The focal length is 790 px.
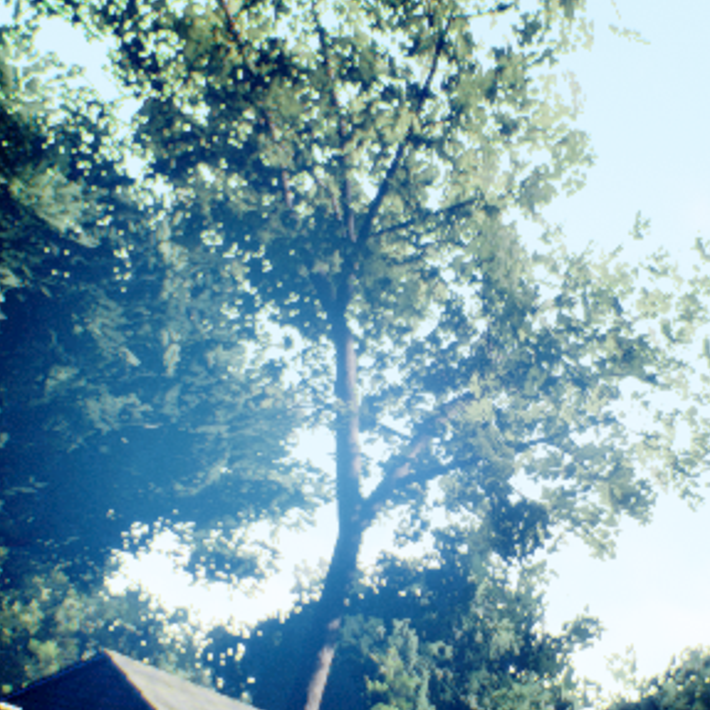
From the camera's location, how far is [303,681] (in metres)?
13.6

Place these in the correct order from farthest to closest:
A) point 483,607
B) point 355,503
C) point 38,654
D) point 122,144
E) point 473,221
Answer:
1. point 38,654
2. point 483,607
3. point 122,144
4. point 355,503
5. point 473,221

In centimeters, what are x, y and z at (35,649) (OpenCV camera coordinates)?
(-2938, 2847, 7918)

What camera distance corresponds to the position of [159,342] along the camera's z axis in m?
54.5

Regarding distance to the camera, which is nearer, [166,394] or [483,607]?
[166,394]

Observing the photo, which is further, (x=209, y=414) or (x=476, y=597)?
(x=476, y=597)

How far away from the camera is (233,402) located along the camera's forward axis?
52.5 m

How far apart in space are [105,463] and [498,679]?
3243 cm

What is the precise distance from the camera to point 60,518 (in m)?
51.0

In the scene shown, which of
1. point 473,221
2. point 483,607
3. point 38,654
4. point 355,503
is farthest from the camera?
point 38,654

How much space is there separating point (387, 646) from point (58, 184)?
38532mm

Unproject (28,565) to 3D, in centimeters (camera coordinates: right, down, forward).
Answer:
(-2261, 1550, 6050)

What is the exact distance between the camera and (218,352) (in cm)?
5333

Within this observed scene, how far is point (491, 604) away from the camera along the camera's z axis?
65.6 metres

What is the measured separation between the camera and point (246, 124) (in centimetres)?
1599

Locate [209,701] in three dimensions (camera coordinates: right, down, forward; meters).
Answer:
(-4.96, 12.38, 28.18)

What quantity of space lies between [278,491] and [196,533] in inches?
318

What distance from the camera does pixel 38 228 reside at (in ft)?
150

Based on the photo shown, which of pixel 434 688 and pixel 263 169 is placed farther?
pixel 434 688

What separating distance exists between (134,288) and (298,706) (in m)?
38.0

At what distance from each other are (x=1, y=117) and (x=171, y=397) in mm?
16533

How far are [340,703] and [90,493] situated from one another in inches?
981

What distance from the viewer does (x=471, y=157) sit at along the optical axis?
45.0 ft
